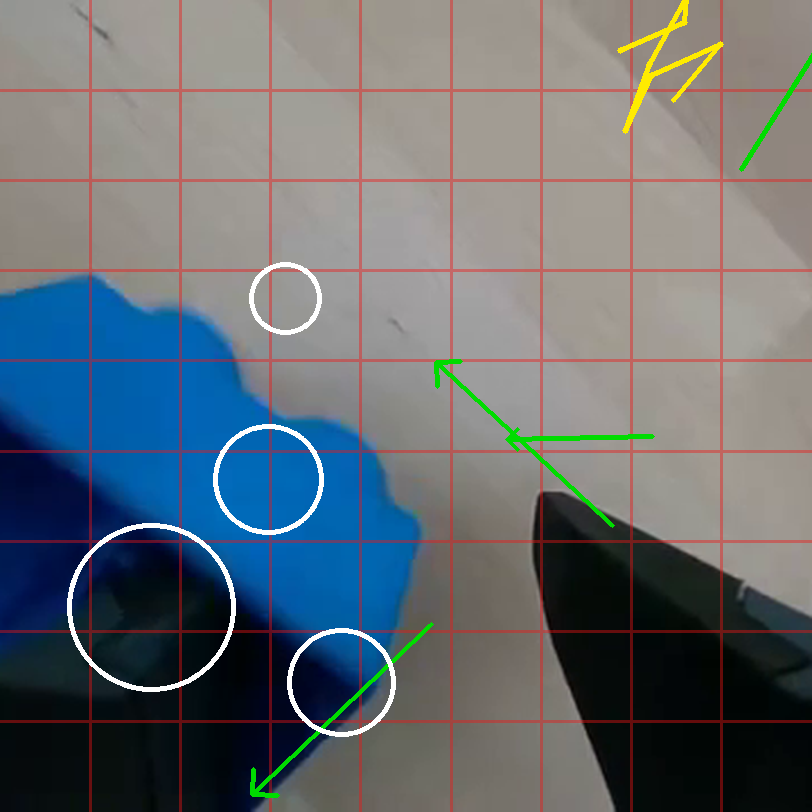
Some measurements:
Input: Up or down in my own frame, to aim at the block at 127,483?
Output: up
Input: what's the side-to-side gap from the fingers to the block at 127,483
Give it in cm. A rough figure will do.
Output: left: 3 centimetres
